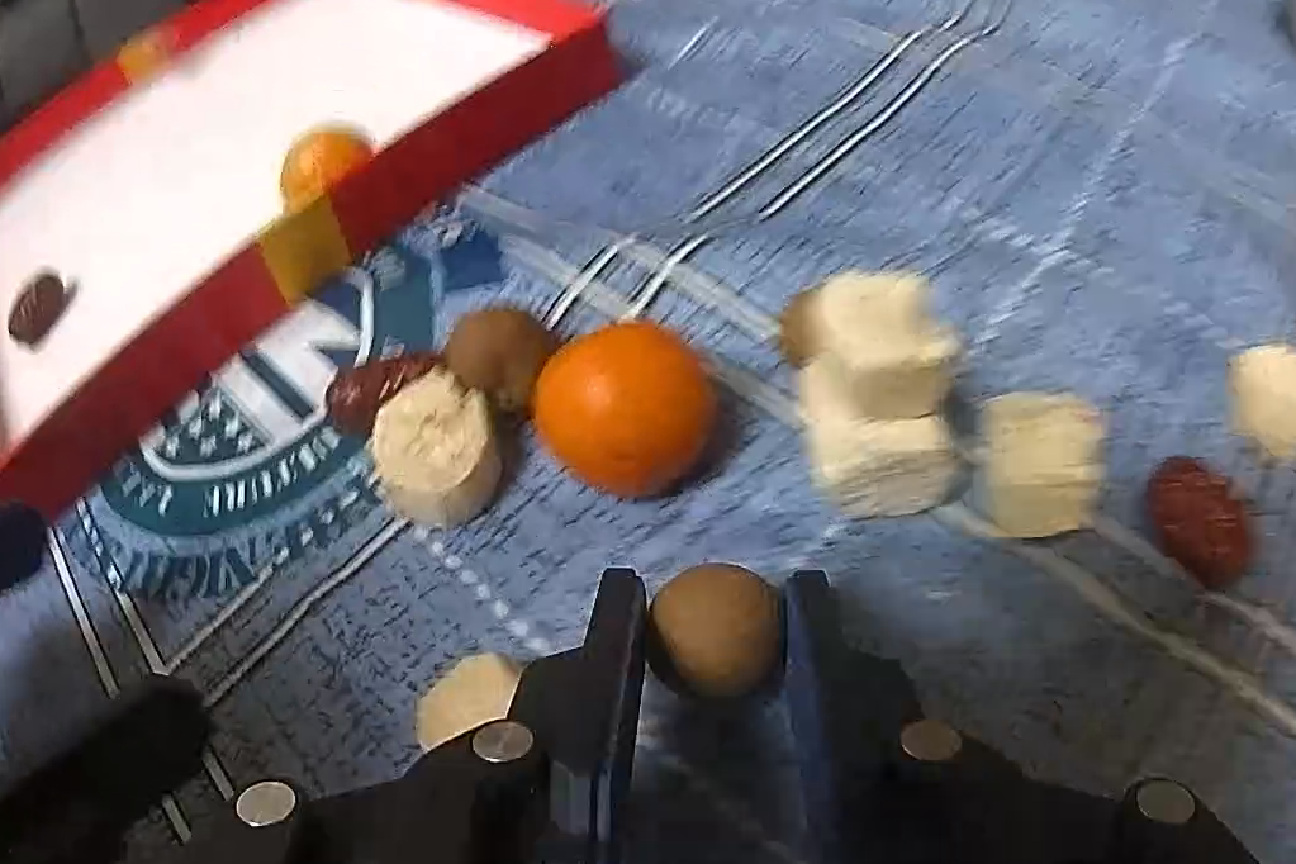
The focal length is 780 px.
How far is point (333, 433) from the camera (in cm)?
17.4
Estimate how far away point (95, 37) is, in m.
0.78
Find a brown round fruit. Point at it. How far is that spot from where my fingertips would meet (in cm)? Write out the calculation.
Where the fingertips would meet: at (714, 626), depth ≈ 12.9 cm
Brown round fruit: at (715, 628), depth ≈ 11.1 cm
Forward = object depth - fingertip depth = 11.1 - 12.9 = -1.8 cm
Right of the fingertips ≈ 0.0 cm
Down from the fingertips ≈ -0.5 cm
Total distance = sqrt(forward^2 + right^2 + down^2) = sqrt((-1.8)^2 + 0.0^2 + (-0.5)^2) = 1.9 cm
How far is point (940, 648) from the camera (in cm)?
12.9
